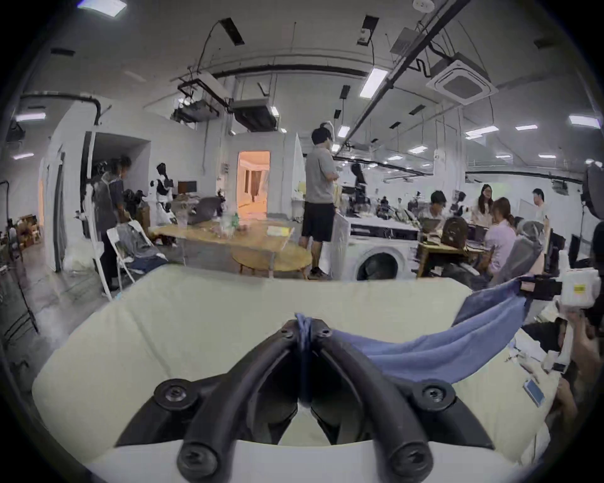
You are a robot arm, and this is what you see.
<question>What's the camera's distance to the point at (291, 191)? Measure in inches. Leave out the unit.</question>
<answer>231.5</answer>
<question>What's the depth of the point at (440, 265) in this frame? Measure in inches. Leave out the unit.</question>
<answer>55.4</answer>
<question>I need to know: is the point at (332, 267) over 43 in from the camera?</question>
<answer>Yes.</answer>
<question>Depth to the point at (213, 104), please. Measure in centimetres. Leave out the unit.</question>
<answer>394.8</answer>
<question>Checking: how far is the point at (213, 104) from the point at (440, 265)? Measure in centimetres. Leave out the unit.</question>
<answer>650.6</answer>
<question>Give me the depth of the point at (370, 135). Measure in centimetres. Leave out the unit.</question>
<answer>712.1</answer>
